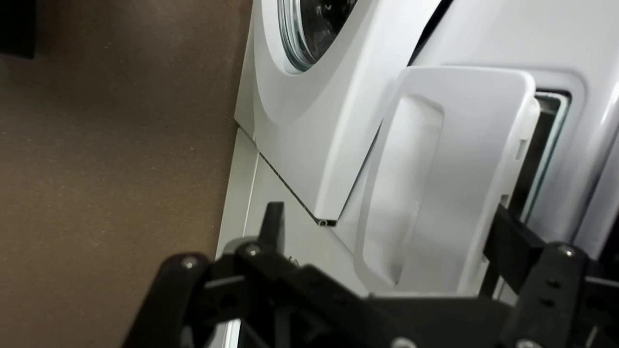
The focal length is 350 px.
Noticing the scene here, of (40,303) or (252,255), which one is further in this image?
(40,303)

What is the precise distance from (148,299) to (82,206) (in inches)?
30.78

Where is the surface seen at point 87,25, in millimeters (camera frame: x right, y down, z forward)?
(-411, -275, 650)

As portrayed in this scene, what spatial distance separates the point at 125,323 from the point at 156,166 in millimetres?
402

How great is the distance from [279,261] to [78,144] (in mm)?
753

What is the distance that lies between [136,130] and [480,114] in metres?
0.72

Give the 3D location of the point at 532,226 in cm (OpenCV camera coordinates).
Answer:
(10.3, 2.4, 16.6)

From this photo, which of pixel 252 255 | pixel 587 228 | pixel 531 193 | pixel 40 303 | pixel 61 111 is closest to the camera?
pixel 252 255

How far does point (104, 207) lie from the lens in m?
0.76

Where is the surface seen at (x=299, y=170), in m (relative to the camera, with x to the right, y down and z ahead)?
(-0.013, -0.005, 0.344)

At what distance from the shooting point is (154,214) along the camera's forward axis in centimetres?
79.5

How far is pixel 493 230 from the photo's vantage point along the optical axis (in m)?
0.15

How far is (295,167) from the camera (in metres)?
0.35

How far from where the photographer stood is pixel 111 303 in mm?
826

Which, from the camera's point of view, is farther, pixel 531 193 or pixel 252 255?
pixel 531 193

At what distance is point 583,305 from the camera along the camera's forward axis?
0.374 ft

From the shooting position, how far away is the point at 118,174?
0.74 m

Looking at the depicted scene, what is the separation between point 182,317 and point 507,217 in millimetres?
120

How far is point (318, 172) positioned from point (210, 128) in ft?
1.75

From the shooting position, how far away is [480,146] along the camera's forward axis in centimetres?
15.6

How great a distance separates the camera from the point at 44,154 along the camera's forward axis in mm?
688

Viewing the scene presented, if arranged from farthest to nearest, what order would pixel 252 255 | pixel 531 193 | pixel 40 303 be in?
pixel 40 303, pixel 531 193, pixel 252 255

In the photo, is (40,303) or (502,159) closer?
(502,159)
